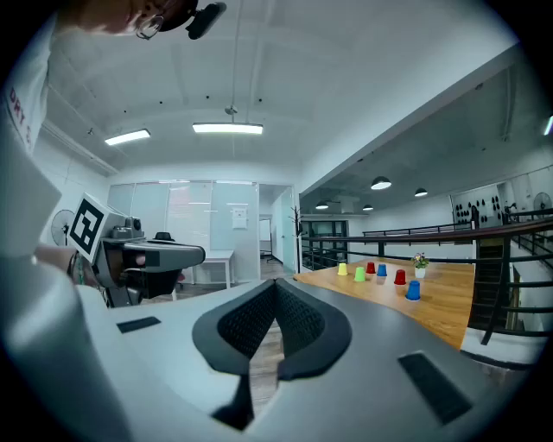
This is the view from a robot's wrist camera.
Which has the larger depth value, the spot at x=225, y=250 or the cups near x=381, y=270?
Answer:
the spot at x=225, y=250
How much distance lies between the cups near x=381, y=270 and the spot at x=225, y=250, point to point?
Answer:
266 cm
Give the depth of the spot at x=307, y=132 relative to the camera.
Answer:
285 cm
